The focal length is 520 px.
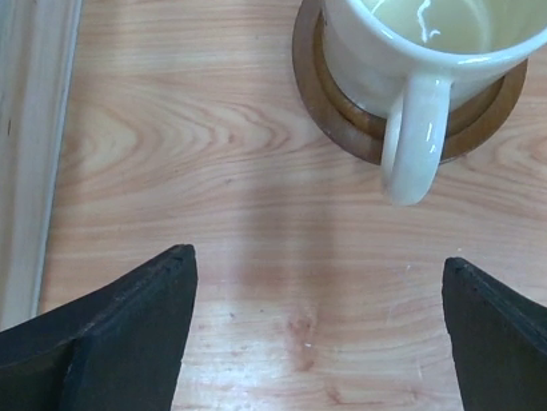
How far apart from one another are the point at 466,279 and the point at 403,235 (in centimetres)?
12.0

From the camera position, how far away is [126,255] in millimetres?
254

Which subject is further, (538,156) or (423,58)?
(538,156)

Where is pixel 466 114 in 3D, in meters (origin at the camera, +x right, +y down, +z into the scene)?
(0.089, -0.042, 0.233)

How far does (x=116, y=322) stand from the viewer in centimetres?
9.6

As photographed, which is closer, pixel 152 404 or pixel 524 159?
pixel 152 404

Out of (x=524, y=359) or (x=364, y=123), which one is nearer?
(x=524, y=359)

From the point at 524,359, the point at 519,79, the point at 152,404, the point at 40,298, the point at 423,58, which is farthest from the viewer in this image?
the point at 40,298

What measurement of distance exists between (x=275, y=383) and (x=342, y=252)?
0.068 metres

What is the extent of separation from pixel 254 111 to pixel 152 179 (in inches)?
2.29

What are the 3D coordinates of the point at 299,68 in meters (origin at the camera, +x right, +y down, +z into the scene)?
(0.012, -0.064, 0.242)

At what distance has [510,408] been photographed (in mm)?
93

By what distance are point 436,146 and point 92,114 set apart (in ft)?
0.565

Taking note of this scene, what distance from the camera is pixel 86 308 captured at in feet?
0.331

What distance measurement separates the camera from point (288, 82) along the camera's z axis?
0.825ft

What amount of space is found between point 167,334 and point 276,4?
18.3 cm

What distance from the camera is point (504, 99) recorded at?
0.759ft

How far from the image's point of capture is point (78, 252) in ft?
0.839

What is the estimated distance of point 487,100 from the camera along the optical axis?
0.233 m

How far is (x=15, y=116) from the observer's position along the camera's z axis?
8.64 inches

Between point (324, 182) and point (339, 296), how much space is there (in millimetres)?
54

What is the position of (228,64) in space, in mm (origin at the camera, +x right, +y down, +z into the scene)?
(-21, -68, 254)

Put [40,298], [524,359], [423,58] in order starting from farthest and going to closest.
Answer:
1. [40,298]
2. [423,58]
3. [524,359]
